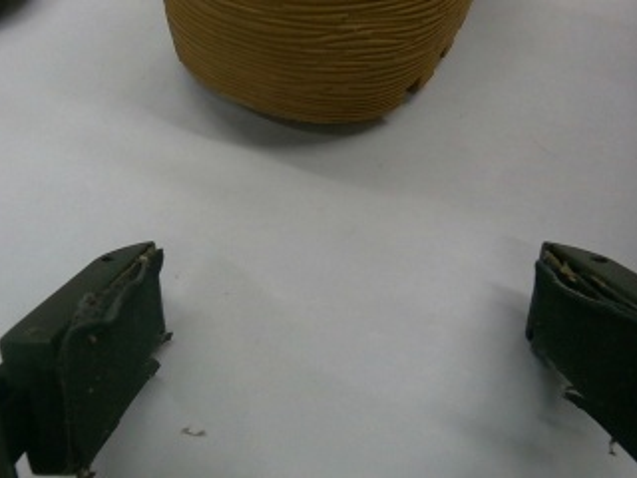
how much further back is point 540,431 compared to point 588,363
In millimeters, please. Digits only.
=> 21
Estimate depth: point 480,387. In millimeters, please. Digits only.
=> 96
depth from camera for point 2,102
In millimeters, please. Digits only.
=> 133
